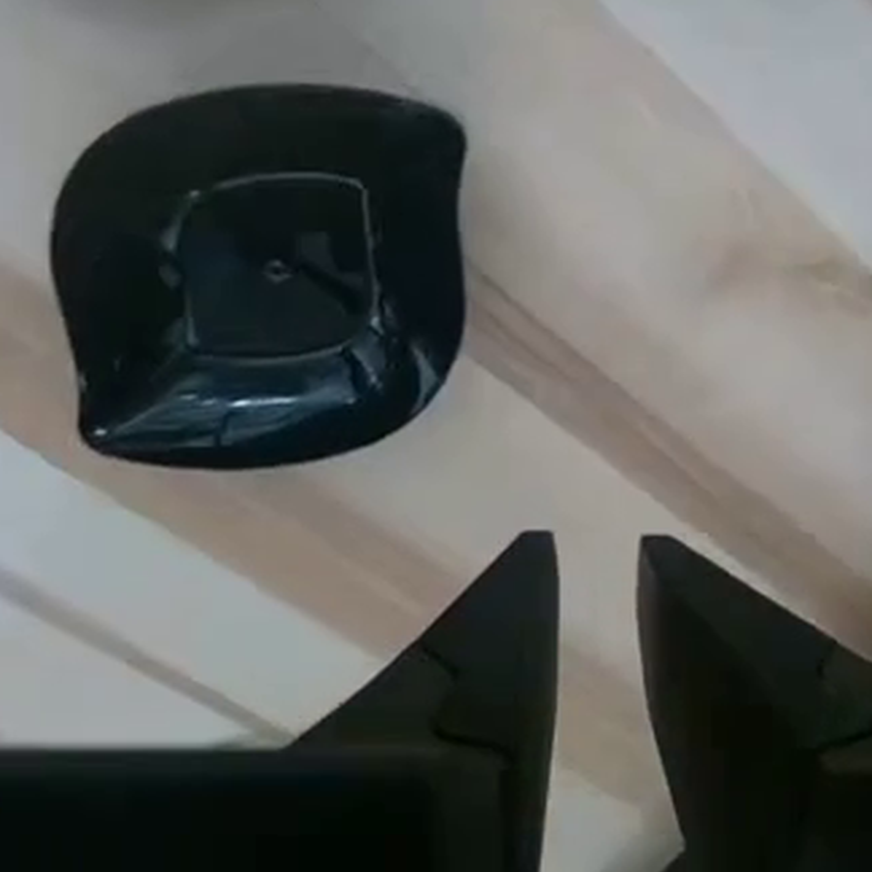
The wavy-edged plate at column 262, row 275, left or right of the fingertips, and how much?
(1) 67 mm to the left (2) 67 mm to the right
(1) 67 mm to the left
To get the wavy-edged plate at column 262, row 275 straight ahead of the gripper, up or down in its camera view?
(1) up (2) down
(1) up
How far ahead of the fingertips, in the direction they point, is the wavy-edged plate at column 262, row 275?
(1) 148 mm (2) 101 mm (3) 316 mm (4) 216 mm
(2) 101 mm
